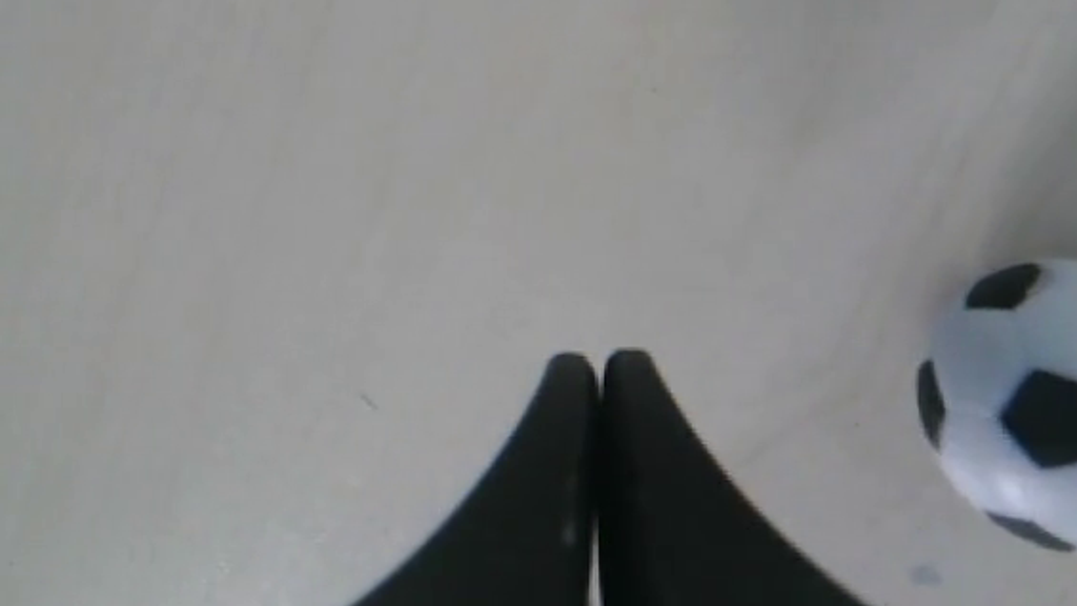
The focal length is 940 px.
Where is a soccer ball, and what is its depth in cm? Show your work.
Position in the image: (1076, 408)
Opposite edges: (1068, 262), (1068, 551)
Size in pixels = 551 - 262 = 289 px
Physical size ≈ 3.3 cm
Depth = focal length · physical size / size in pixels = 940 · 3.3 / 289 = 10.7 cm
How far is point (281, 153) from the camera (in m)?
0.144
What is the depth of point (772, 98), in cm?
13.0
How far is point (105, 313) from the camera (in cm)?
15.8
